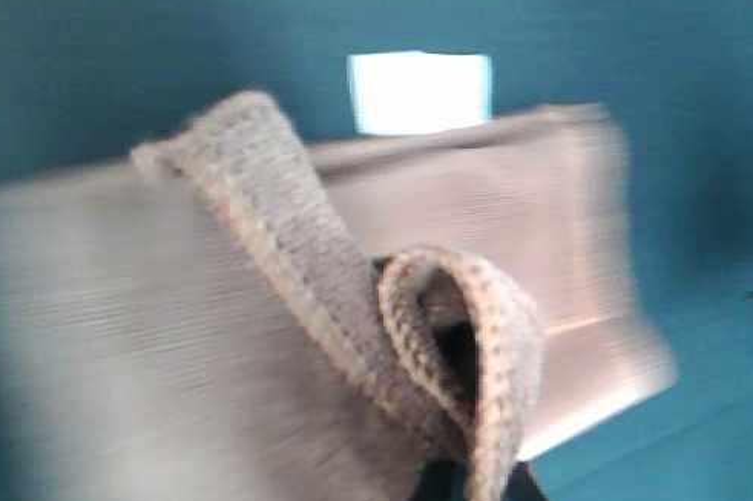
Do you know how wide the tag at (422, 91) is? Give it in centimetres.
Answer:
roughly 2.6 cm
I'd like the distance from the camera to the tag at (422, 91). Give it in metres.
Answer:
Depth: 0.247 m.
